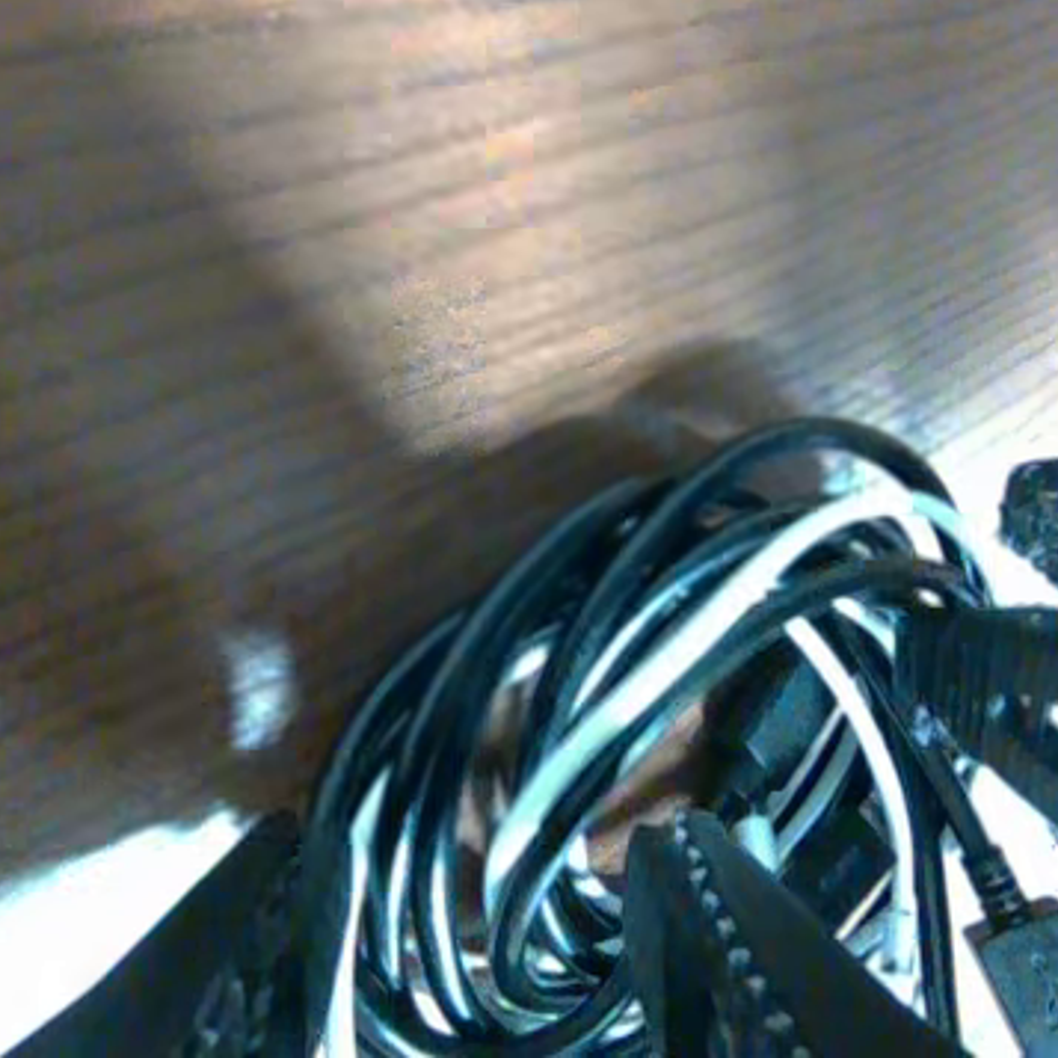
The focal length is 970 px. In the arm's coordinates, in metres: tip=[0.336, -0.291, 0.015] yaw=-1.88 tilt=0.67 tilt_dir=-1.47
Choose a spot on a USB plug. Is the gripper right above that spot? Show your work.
USB plug: at (1050, 964)
Spot straight below the gripper: (408, 808)
Offset right in the image ≈ 0.074 m
Offset up in the image ≈ -0.029 m
Image right, in the arm's axes = (cos(yaw), sin(yaw)) = (cos(-1.88), sin(-1.88)) = (-0.304, -0.953)
Image up, in the arm's axes = (-sin(yaw), cos(yaw)) = (0.953, -0.304)
Move = offset right × image right + offset up × image up = 0.074 × (-0.304, -0.953) + (-0.029) × (0.953, -0.304) = (-0.050, -0.062) m
New position = tip + move = (0.336, -0.291) + (-0.050, -0.062) = (0.286, -0.353) m
Distance to move = √((-0.050)² + (-0.062)²) = 0.080 m
Lined up (within 0.02 m)? 0.080 ≥ 0.02, so no
